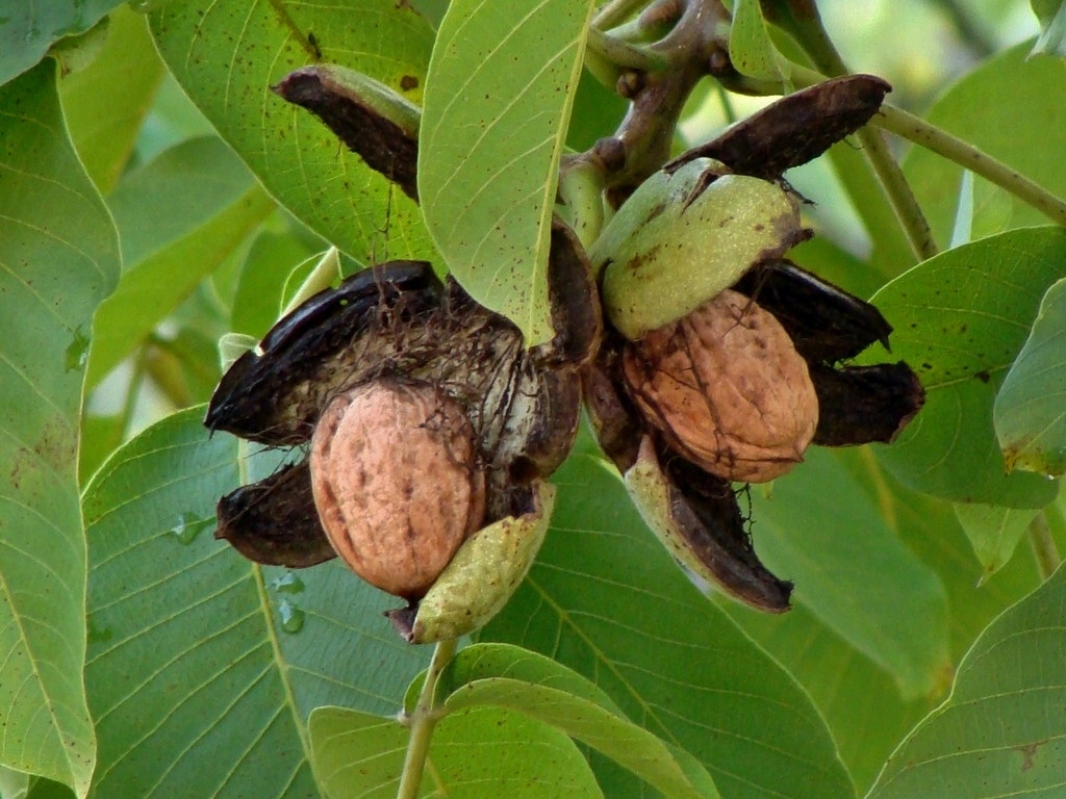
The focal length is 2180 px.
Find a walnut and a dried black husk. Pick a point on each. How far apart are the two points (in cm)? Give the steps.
Walnut: at (396, 483), depth ≈ 37.5 cm
Dried black husk: at (406, 350), depth ≈ 39.9 cm
Difference across the image ≈ 2.4 cm
Depth difference = 39.9 − 37.5 = 2.4 cm
Straight-line distance = √(difference across the image² + depth difference²) = √(2.4² + 2.4²) = 3.4 cm
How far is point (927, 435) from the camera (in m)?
0.460
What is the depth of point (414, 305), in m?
0.404
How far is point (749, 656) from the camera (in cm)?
47.0
